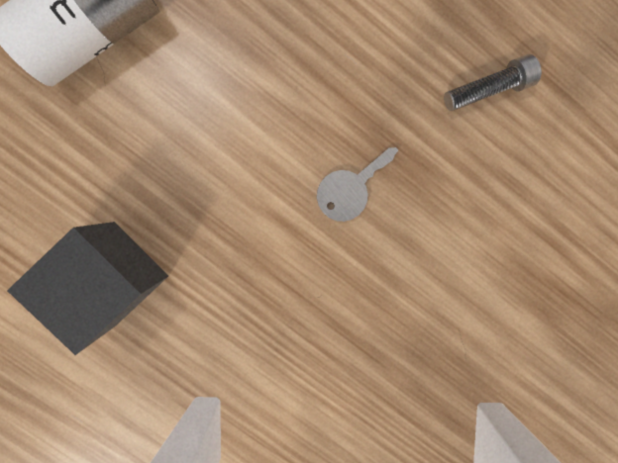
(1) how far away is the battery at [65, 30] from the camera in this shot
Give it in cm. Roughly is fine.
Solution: 16 cm
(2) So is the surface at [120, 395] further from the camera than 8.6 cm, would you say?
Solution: yes
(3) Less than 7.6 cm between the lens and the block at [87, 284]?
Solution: no
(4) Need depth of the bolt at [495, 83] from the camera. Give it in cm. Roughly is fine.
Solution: 19 cm
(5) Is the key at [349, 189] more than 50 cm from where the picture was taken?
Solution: no
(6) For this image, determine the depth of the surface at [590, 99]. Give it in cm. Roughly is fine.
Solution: 21 cm
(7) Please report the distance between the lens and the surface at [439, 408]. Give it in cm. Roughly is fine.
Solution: 22 cm
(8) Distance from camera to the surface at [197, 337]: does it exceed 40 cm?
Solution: no
